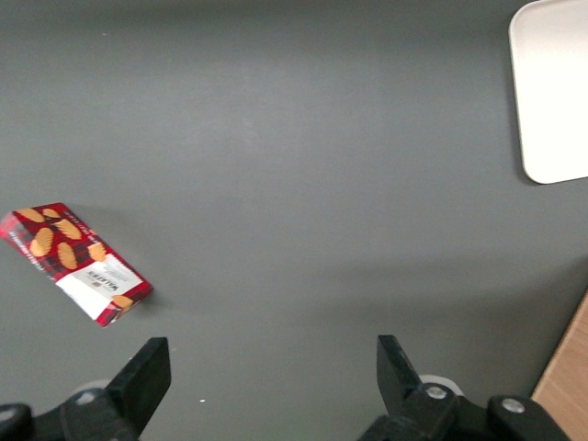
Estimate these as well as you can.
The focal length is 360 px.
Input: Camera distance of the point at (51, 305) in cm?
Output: 63.5 cm
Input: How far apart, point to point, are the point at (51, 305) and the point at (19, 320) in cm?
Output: 7.0 cm
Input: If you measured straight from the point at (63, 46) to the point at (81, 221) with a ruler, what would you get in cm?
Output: 28.5 cm
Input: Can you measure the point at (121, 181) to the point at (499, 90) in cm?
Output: 62.1 cm
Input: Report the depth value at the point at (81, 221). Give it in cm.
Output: 60.9 cm
